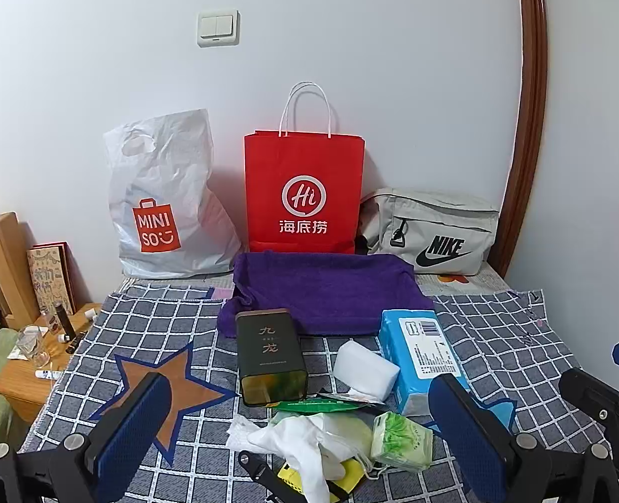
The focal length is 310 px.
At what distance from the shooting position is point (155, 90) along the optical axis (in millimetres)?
565

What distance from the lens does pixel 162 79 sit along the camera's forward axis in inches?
21.93

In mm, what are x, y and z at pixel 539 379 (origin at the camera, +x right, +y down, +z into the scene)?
(401, 203, 386)

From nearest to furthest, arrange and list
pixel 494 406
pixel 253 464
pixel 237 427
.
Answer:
pixel 253 464
pixel 237 427
pixel 494 406

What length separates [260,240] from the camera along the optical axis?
642 millimetres

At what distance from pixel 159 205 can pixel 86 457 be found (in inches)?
19.52

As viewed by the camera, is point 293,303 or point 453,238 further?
point 453,238

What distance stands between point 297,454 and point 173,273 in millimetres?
451

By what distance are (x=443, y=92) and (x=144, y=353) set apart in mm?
829

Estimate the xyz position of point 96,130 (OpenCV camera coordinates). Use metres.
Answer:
(-0.509, -0.312, 0.576)

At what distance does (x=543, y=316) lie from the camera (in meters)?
0.587

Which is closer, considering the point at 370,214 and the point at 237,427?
the point at 237,427

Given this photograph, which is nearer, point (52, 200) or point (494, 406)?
point (494, 406)

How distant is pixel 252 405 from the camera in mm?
344

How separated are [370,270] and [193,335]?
37.5 centimetres

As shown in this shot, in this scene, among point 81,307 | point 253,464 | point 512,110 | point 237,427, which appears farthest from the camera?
point 81,307

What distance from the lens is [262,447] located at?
0.852 feet

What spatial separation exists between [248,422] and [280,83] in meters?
0.637

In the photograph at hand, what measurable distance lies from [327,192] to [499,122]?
21.63 inches

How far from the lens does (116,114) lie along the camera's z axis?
22.47 inches

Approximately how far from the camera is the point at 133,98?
563 millimetres

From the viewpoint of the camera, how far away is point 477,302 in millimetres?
587

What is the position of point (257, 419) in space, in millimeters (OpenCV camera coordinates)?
(-62, 200, 328)
